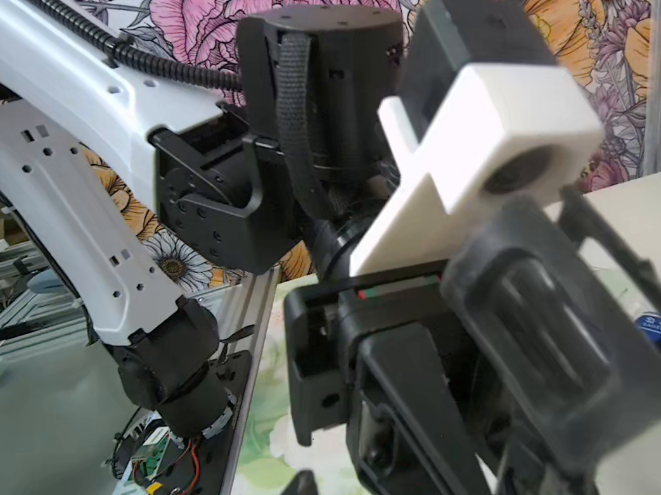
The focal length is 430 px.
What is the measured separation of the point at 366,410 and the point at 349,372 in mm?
14

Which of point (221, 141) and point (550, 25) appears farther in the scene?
point (550, 25)

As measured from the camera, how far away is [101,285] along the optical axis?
16.07 inches

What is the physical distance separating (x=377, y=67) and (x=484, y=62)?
9.7cm

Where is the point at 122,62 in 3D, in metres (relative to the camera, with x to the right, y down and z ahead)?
(-0.114, -0.100, 0.280)

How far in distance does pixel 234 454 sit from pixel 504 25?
1.549ft

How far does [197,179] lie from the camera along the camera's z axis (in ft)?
0.794

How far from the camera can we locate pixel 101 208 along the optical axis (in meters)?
0.410

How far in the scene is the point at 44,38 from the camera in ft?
0.945

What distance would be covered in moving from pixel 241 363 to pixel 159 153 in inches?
15.09

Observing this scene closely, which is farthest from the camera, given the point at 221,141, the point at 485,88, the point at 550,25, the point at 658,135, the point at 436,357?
the point at 658,135

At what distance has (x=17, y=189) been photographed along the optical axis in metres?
0.383

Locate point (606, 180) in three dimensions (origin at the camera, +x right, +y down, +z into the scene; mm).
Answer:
(508, -115, 689)

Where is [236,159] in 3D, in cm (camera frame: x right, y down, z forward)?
(-4.6, -4.4, 24.5)

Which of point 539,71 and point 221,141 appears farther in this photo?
point 221,141

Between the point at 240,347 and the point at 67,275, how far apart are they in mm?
257

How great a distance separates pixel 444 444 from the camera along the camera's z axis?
4.34 inches

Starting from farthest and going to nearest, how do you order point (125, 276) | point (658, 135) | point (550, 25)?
point (658, 135), point (550, 25), point (125, 276)

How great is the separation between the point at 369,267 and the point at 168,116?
0.170m

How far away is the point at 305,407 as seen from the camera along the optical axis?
162 mm

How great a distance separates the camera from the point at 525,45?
9.1cm

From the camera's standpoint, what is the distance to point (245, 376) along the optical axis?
0.566m

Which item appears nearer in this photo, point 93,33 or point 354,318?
point 354,318
